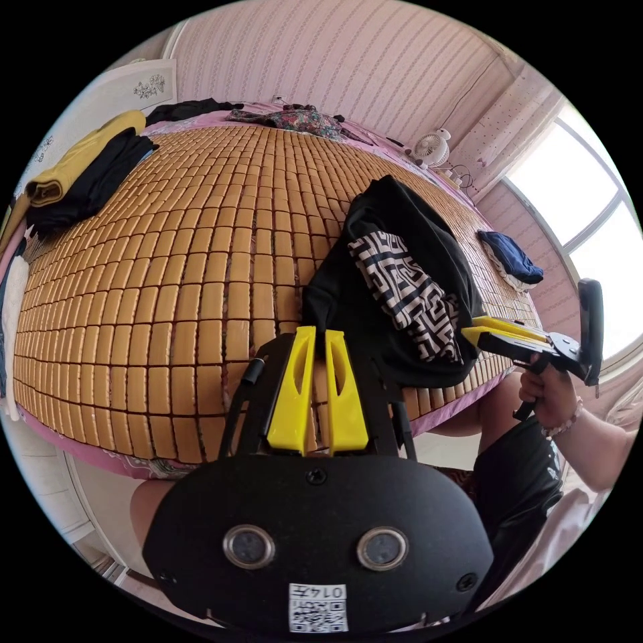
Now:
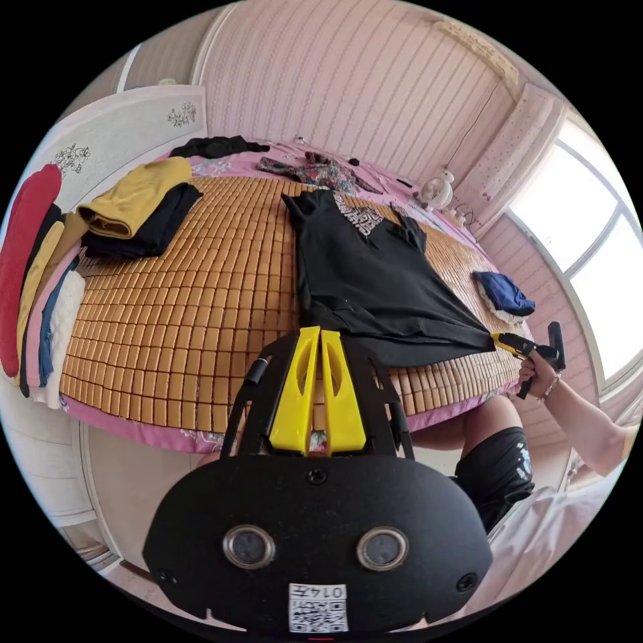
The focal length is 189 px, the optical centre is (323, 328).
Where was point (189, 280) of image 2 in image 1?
[118, 231]
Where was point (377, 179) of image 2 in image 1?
[365, 134]
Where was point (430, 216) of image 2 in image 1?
[425, 173]
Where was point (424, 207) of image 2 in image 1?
[418, 164]
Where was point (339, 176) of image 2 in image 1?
[322, 121]
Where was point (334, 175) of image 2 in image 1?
[316, 120]
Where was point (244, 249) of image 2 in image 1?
[194, 186]
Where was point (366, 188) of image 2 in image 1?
[354, 138]
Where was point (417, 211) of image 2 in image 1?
[412, 166]
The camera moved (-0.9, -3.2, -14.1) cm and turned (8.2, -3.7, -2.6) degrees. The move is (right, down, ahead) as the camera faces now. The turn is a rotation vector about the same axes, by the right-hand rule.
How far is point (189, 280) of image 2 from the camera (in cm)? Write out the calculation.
Same point in image 1: (118, 231)
Lens distortion: too large to triangulate
Estimated depth ≈ 33.1 cm
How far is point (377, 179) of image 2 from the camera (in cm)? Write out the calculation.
Same point in image 1: (365, 134)
Lens distortion: too large to triangulate
Estimated depth ≈ 114.0 cm
